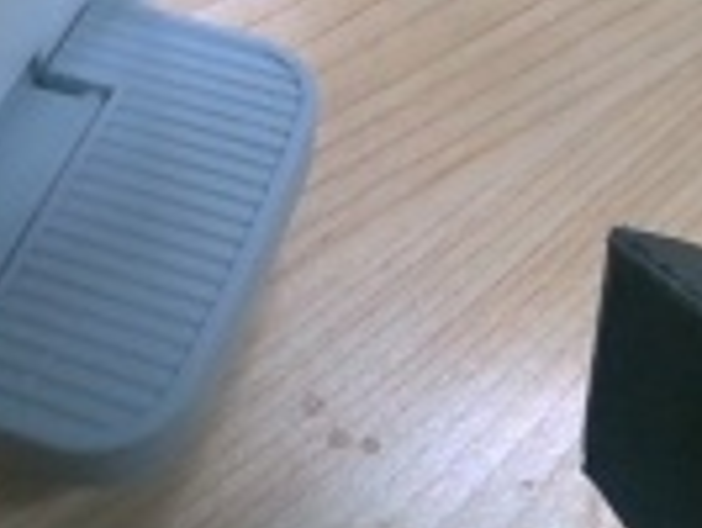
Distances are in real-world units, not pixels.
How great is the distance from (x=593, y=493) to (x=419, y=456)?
24 millimetres

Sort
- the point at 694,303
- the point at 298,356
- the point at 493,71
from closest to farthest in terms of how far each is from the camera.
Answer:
1. the point at 694,303
2. the point at 298,356
3. the point at 493,71

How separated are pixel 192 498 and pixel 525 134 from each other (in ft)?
0.292

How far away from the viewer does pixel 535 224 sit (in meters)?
0.194

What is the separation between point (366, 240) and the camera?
18.8 centimetres

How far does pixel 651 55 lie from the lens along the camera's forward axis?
22.1 centimetres

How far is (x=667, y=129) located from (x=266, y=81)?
0.075 meters

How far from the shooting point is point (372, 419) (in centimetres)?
16.9

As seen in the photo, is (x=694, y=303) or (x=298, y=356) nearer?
(x=694, y=303)

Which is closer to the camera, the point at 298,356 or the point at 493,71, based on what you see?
the point at 298,356

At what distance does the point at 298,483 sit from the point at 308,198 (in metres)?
0.051

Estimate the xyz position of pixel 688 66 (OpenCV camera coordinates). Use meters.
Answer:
(0.060, -0.036, 0.220)

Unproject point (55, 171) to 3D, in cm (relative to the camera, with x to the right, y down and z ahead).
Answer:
(-4.3, -1.4, 16.3)

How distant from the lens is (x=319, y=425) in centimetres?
16.7

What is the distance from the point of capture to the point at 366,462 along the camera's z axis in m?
0.165

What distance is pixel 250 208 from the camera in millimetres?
164

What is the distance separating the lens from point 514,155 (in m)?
0.202

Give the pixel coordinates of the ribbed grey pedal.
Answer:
(145, 234)
